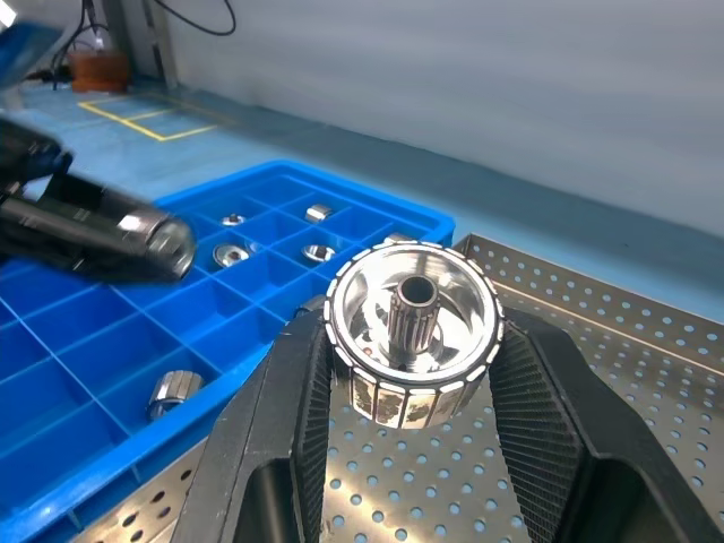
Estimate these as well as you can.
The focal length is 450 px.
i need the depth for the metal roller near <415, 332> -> Roughly 8.3 cm from the viewpoint.
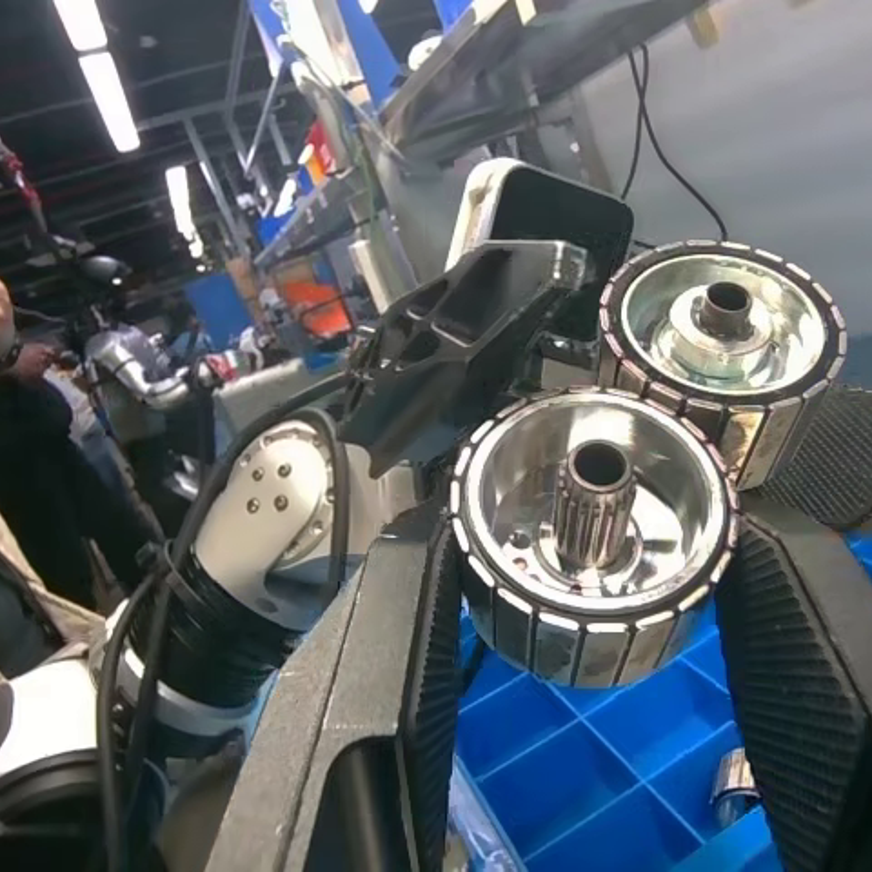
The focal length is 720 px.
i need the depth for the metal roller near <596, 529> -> Roughly 8.1 cm from the viewpoint.
